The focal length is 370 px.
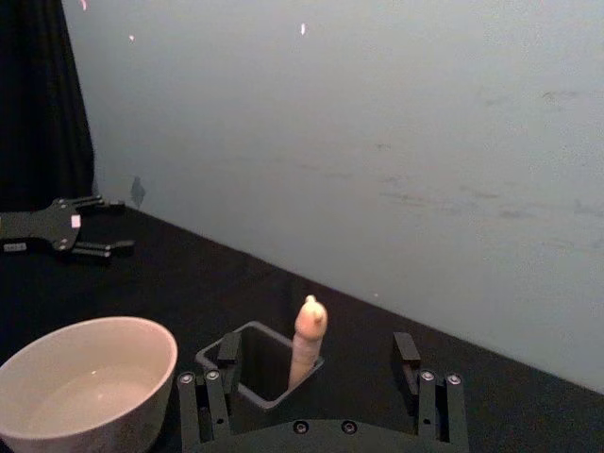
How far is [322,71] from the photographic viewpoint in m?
0.49

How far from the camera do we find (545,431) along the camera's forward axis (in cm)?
33.1

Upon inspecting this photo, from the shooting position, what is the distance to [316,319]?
0.20 metres

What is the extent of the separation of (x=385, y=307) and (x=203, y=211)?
397 millimetres

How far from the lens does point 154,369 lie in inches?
13.02

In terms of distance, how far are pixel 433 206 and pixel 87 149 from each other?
34.63 inches

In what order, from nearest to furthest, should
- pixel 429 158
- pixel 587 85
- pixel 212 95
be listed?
1. pixel 587 85
2. pixel 429 158
3. pixel 212 95

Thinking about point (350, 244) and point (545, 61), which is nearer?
point (545, 61)

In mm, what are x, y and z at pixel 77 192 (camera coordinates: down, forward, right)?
(-90, 957, -575)

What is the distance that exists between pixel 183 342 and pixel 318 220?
0.25 m

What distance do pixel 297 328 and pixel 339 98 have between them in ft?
1.18

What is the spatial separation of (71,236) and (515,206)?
46.9cm

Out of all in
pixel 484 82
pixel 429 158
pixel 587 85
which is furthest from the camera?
pixel 429 158

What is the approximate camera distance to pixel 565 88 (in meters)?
0.34

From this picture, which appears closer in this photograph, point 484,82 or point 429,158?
point 484,82

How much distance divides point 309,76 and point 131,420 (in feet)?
1.44

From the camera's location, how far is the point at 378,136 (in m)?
0.46

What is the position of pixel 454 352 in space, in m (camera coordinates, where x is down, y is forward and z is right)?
(0.145, 0.427, 0.179)

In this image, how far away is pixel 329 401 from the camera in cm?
35.6

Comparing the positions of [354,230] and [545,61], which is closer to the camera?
[545,61]

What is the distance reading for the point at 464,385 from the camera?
380 mm

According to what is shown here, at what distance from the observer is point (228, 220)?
0.69 meters

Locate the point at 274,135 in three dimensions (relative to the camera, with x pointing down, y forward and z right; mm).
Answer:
(-140, 567, -39)
